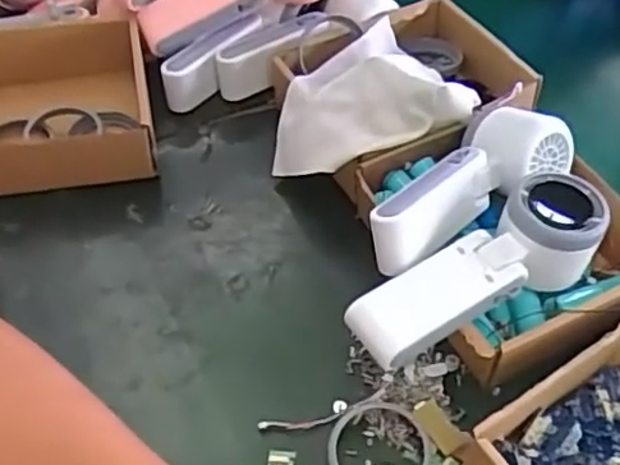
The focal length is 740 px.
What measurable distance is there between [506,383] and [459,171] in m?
0.135

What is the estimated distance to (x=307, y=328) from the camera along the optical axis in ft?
1.581

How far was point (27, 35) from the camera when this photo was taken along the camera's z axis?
59.5cm

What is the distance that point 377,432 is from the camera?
43.7 centimetres

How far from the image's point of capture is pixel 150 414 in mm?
443

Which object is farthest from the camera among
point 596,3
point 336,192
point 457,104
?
point 596,3

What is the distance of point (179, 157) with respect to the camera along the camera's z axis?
0.575 meters

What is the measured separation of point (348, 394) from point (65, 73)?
355mm

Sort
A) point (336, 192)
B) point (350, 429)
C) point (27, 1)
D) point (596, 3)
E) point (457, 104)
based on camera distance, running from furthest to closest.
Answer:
point (596, 3), point (27, 1), point (336, 192), point (457, 104), point (350, 429)

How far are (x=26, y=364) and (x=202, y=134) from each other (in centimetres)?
27.1

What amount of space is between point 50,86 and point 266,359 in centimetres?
30.9

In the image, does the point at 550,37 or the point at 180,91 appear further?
the point at 550,37

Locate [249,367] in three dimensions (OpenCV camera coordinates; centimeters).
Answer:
(-3.7, 8.3, 46.1)

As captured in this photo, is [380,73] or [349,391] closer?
[349,391]

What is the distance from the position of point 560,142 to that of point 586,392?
162 millimetres

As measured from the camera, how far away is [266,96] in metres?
0.613

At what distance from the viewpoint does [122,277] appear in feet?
1.639

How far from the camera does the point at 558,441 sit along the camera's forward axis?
0.420 metres

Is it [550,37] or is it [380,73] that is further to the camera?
[550,37]

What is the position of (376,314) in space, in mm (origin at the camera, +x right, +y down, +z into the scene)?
(37, 45, 409)

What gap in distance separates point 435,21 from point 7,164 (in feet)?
1.174

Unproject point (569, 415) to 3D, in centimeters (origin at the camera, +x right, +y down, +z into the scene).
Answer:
(15.1, 10.7, 43.1)

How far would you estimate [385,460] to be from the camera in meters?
0.428
